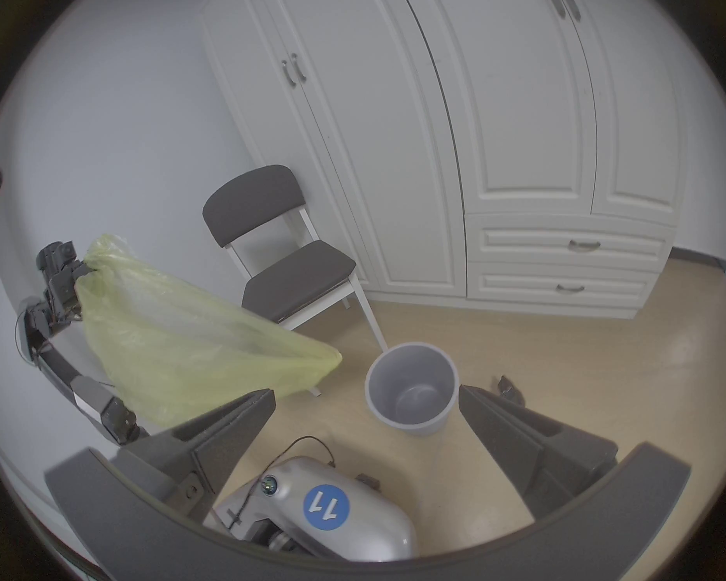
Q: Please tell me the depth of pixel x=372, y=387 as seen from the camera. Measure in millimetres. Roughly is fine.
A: 494 millimeters.
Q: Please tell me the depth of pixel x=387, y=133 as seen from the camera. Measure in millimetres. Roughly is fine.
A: 494 millimeters.
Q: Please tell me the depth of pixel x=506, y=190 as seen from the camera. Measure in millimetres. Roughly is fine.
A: 459 millimeters.
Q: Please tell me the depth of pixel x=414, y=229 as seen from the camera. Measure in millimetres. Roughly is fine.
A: 687 millimeters.
